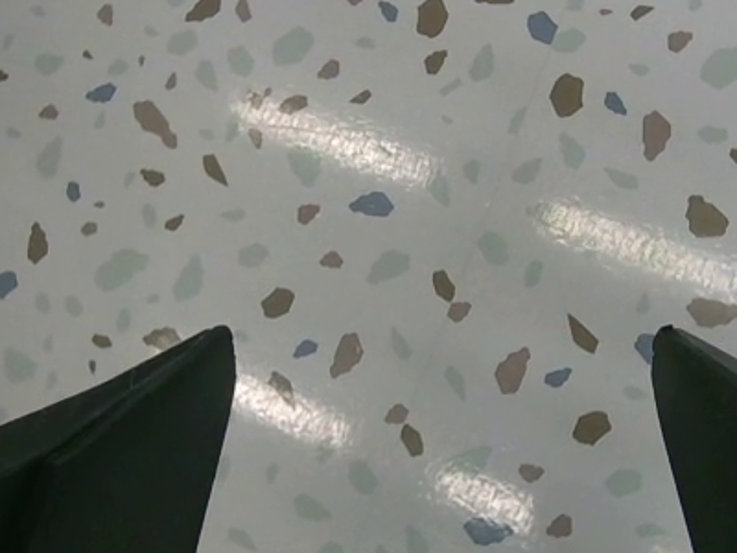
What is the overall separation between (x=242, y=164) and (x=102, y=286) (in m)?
0.088

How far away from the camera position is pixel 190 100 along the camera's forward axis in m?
0.348

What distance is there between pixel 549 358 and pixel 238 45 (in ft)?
0.663

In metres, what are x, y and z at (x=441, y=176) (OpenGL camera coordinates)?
(0.032, 0.044, -0.313)

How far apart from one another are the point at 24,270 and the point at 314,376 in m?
0.154

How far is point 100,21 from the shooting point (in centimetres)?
36.5

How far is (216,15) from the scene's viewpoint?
34.8 cm

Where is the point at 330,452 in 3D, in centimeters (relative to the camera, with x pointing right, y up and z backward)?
(-1.6, -7.5, -31.7)

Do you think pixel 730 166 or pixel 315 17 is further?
pixel 315 17

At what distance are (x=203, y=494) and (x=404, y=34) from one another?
0.243 metres

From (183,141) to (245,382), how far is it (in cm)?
11.6

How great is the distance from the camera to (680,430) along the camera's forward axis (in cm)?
12.7

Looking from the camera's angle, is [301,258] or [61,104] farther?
[61,104]

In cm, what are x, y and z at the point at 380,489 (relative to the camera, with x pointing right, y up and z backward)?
(0.6, -9.0, -30.9)

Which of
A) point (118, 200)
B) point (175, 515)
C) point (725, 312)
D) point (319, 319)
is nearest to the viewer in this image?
point (175, 515)

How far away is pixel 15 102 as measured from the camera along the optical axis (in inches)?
14.71

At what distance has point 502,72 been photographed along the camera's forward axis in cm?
31.0

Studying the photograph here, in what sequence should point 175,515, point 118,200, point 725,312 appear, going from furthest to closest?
1. point 118,200
2. point 725,312
3. point 175,515

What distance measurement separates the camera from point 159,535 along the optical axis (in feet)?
0.379

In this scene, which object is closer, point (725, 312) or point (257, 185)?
point (725, 312)

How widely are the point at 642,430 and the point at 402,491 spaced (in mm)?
102

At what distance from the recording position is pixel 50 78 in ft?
1.213

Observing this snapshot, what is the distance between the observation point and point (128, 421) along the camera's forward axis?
0.104 meters
